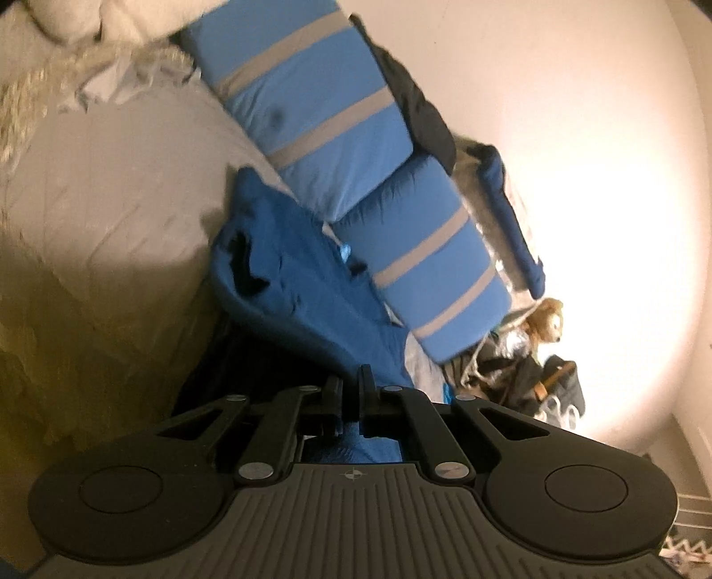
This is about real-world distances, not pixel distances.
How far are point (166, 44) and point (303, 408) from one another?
66.5 cm

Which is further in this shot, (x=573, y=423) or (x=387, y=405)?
(x=573, y=423)

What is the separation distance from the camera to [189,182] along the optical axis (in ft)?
1.178

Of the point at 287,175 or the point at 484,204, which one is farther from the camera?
the point at 484,204

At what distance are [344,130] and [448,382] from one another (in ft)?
2.404

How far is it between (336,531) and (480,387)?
972 millimetres

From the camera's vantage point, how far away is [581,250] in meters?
1.080

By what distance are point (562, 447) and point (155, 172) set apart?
0.409 metres

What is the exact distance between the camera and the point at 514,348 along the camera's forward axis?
3.120 feet

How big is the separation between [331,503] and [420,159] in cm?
76.0

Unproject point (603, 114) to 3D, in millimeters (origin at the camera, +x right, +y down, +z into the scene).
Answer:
(891, -649, 785)

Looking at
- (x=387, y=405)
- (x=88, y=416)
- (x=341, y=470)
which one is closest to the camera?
(x=341, y=470)

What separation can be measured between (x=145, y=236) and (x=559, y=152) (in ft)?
3.870

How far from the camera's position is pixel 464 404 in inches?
3.51

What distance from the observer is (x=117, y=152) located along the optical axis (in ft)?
0.850

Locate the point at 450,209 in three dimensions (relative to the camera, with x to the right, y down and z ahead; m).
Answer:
(0.231, -0.208, 0.748)

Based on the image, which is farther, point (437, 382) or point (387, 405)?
point (437, 382)

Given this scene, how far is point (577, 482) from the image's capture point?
0.048 metres

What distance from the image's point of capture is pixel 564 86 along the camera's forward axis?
760mm

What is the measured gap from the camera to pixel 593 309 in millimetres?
1233

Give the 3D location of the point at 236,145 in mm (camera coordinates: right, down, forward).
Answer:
(-208, -270, 521)

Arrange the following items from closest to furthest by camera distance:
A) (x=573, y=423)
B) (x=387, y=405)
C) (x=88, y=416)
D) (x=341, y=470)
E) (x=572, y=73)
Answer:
(x=341, y=470) < (x=387, y=405) < (x=88, y=416) < (x=572, y=73) < (x=573, y=423)

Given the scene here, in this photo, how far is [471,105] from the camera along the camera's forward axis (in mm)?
839
